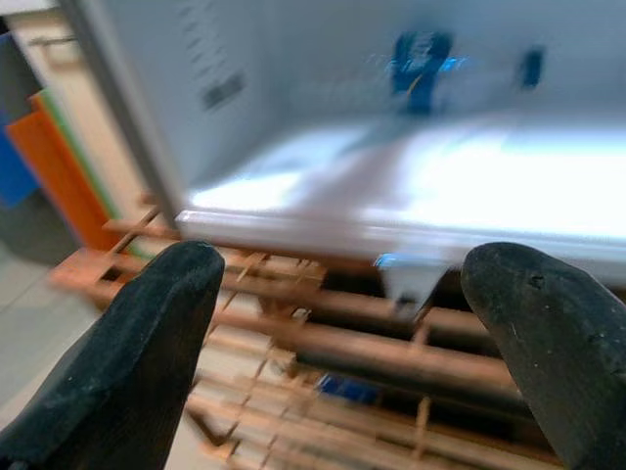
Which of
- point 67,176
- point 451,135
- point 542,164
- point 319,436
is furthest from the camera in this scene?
point 67,176

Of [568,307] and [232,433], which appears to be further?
[232,433]

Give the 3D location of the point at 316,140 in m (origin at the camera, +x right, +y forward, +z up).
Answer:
(0.003, 0.358, 0.081)

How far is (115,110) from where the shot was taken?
0.268 metres

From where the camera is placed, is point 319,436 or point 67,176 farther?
point 67,176

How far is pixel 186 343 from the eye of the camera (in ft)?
0.252

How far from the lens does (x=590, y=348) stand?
0.200ft

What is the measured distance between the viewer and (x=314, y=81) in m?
0.402

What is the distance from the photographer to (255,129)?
0.382 metres

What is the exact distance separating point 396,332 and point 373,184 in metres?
0.108

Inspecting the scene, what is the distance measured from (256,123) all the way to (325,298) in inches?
7.90

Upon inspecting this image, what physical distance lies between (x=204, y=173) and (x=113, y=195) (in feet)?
2.870

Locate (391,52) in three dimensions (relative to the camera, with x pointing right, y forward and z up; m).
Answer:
(0.072, 0.360, 0.163)

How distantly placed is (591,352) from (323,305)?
0.682ft

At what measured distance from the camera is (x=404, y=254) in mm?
259

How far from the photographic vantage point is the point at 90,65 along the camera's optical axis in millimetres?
249

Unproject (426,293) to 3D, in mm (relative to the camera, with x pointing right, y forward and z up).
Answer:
(72, 247, -40)

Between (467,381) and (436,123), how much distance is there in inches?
8.41

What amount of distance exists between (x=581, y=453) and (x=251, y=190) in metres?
0.276

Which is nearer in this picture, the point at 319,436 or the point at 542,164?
the point at 542,164

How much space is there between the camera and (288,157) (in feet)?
1.133

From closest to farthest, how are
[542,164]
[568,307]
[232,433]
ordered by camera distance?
[568,307]
[542,164]
[232,433]

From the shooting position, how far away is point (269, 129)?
15.41 inches
